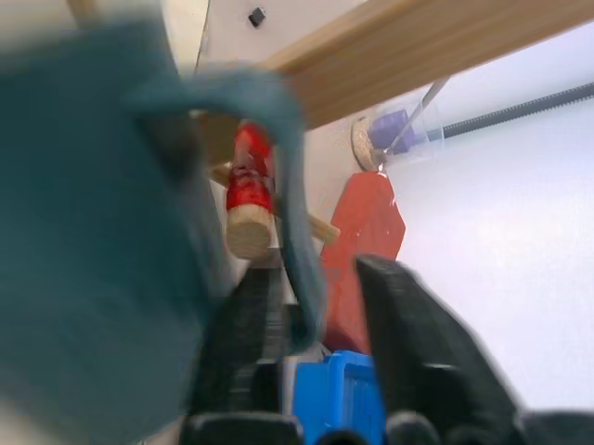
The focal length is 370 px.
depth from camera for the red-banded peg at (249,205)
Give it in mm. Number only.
90
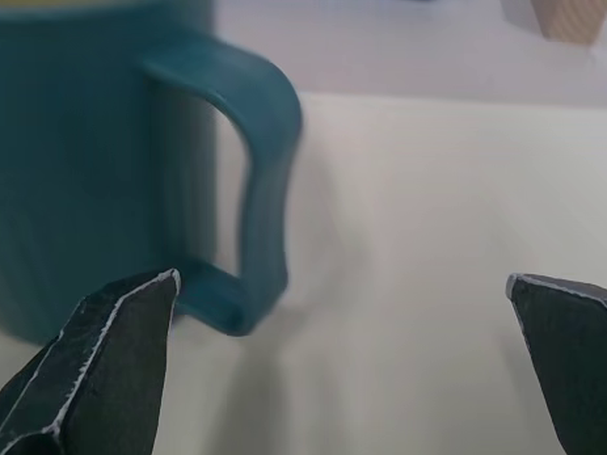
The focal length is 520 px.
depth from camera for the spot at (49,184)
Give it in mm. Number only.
104
